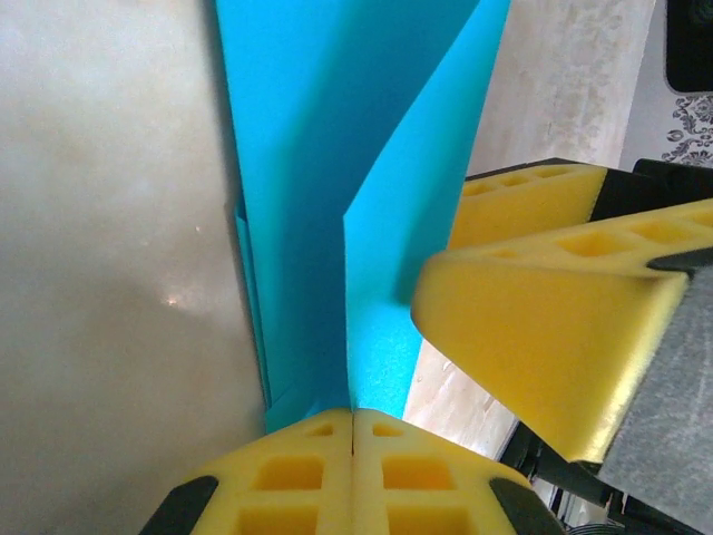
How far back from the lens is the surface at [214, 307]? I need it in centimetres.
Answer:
7.6
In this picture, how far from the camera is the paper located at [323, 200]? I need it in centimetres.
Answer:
8.1
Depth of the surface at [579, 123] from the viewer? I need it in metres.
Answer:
0.275
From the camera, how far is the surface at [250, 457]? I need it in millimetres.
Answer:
70
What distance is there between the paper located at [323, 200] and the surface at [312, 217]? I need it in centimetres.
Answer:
0.4
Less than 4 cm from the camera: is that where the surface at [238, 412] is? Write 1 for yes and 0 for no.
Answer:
0
